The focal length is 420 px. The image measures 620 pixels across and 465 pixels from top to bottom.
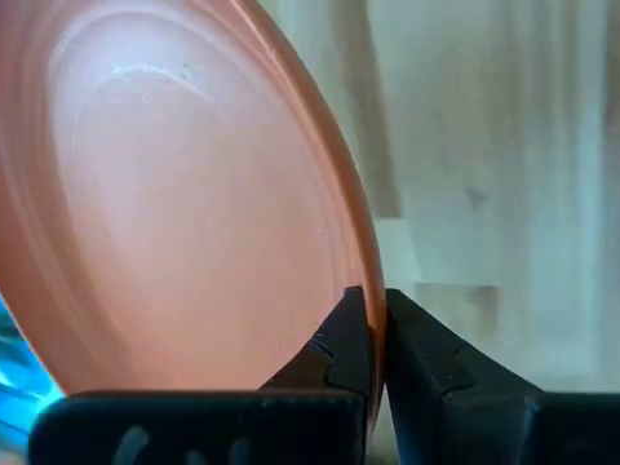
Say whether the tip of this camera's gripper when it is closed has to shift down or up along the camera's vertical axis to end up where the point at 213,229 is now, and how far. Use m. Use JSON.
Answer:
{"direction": "up", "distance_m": 0.021}

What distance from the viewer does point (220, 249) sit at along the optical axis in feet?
0.478

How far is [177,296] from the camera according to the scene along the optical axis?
0.548 feet

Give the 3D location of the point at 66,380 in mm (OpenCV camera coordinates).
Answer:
(-108, 66, 193)

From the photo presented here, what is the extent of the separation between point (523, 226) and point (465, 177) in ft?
0.116

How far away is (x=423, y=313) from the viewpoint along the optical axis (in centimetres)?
8.7

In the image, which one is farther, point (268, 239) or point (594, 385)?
point (594, 385)

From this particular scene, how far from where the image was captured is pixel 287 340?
13.6 cm

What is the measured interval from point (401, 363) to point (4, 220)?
18.9cm

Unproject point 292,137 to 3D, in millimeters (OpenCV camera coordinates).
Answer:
(-4, -25, 111)

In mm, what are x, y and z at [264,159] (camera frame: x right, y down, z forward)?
(-13, -21, 121)

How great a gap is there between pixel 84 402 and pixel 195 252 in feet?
0.396

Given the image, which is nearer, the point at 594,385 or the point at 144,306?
the point at 144,306

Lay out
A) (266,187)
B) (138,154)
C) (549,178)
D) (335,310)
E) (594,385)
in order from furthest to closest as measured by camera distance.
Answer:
(594,385), (549,178), (138,154), (266,187), (335,310)

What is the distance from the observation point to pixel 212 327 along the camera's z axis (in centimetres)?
15.9

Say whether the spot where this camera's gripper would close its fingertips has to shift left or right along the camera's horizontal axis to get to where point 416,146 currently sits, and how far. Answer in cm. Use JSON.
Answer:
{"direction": "right", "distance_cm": 3.2}

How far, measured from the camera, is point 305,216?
0.118 metres

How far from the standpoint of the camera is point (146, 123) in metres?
0.144

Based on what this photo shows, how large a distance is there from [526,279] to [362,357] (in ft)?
0.534

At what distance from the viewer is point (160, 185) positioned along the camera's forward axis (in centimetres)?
15.2

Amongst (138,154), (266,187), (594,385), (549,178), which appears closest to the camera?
(266,187)

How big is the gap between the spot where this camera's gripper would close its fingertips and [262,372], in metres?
0.059

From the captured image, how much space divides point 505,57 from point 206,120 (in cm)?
11.9

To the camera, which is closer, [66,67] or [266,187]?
[266,187]

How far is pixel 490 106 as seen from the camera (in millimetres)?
172

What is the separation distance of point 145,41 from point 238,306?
0.291 feet

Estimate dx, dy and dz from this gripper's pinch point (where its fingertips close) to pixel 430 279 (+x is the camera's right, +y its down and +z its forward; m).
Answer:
(0.048, 0.006, 0.117)
